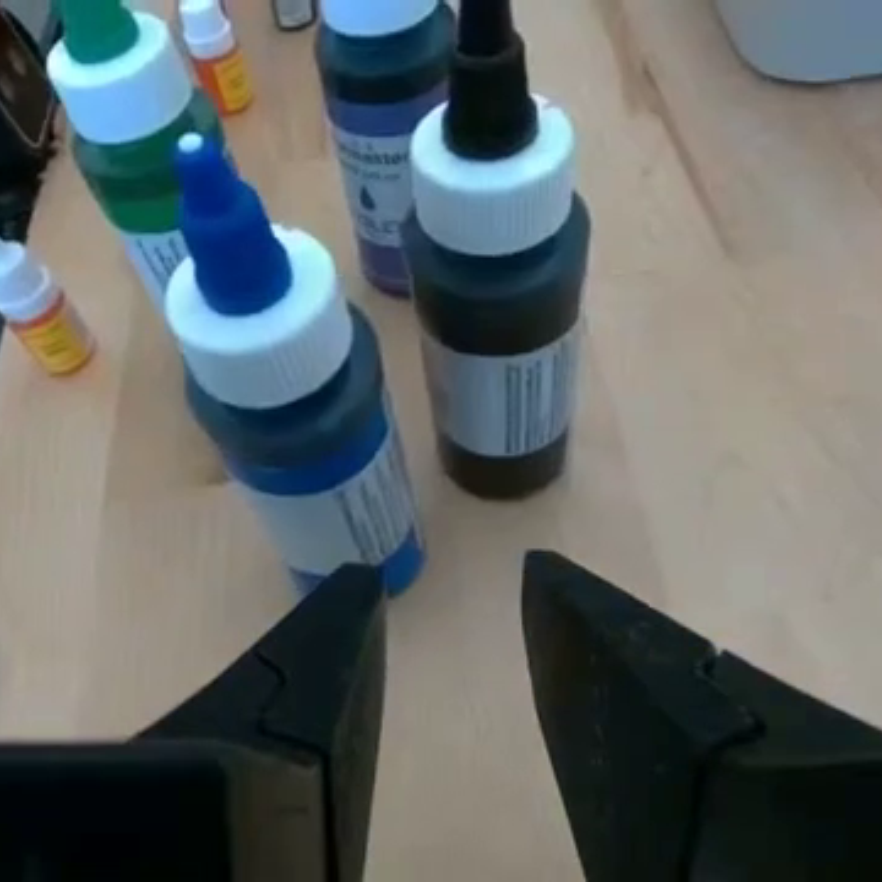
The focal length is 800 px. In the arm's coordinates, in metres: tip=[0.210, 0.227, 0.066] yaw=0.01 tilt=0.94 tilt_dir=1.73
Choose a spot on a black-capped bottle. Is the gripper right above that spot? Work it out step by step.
Black-capped bottle: at (498, 282)
Spot straight below the gripper: (496, 717)
Offset right in the picture ≈ 0.010 m
Offset up in the picture ≈ 0.055 m
Picture right, in the arm's axes = (cos(yaw), sin(yaw)) = (cos(0.01), sin(0.01)) = (1.000, 0.010)
Picture up, in the arm's axes = (-sin(yaw), cos(yaw)) = (-0.010, 1.000)
Move = offset right × picture right + offset up × picture up = 0.010 × (1.000, 0.010) + 0.055 × (-0.010, 1.000) = (0.009, 0.055) m
Target = tip + move = (0.210, 0.227) + (0.009, 0.055) = (0.219, 0.282) m
Distance to move = √(0.009² + 0.055²) = 0.056 m
Lined up (within 0.02 m)? 0.056 ≥ 0.02, so no
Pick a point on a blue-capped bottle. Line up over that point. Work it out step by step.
Blue-capped bottle: at (280, 393)
Spot straight below the gripper: (496, 717)
Offset right in the picture ≈ -0.025 m
Offset up in the picture ≈ 0.028 m
Picture right, in the arm's axes = (cos(yaw), sin(yaw)) = (cos(0.01), sin(0.01)) = (1.000, 0.010)
Picture up, in the arm's axes = (-sin(yaw), cos(yaw)) = (-0.010, 1.000)
Move = offset right × picture right + offset up × picture up = -0.025 × (1.000, 0.010) + 0.028 × (-0.010, 1.000) = (-0.025, 0.028) m
Target = tip + move = (0.210, 0.227) + (-0.025, 0.028) = (0.185, 0.255) m
Distance to move = √((-0.025)² + 0.028²) = 0.038 m
Lined up to begin with (within 0.02 m)? 0.038 ≥ 0.02, so no
